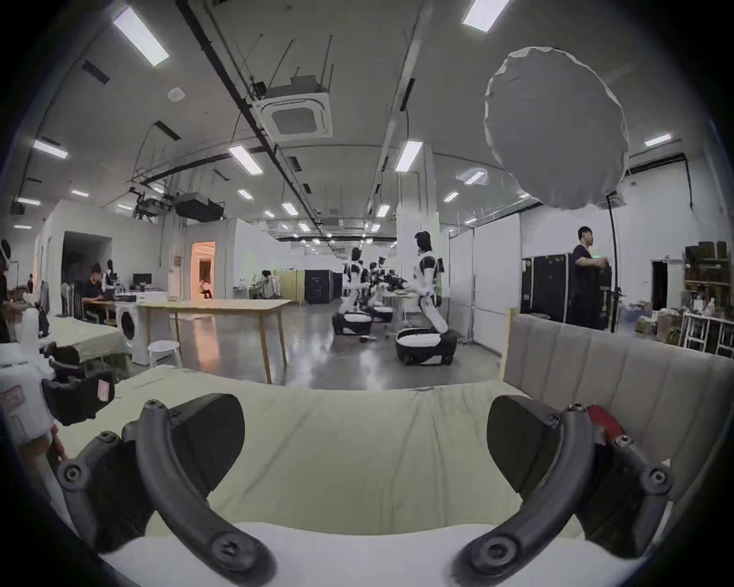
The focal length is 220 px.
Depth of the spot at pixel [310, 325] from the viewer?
About 4.80 m from the camera.
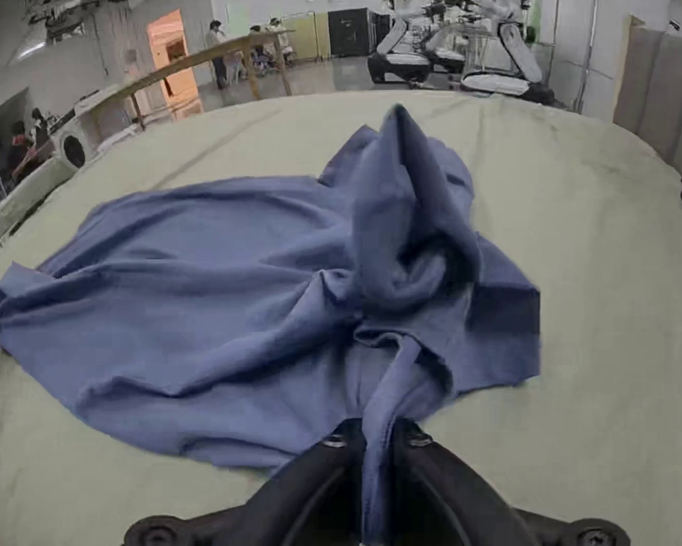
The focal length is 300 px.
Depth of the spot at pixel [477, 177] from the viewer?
About 0.31 m from the camera.
